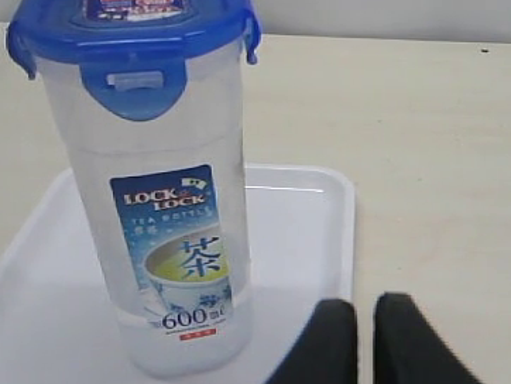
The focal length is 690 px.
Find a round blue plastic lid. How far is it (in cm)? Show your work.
Location: (123, 14)
Edges: (10, 26), (252, 10)
Apparent span = √((252 - 10)² + (26 - 10)²) = 243 px
True span ≈ 8.3 cm
Depth = focal length × true span / apparent span = 690 × 8.3 / 243 = 23.6 cm
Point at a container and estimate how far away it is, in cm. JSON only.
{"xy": [133, 47], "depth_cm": 22.7}
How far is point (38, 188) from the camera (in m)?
0.466
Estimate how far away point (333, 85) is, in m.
0.598
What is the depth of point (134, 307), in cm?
30.5
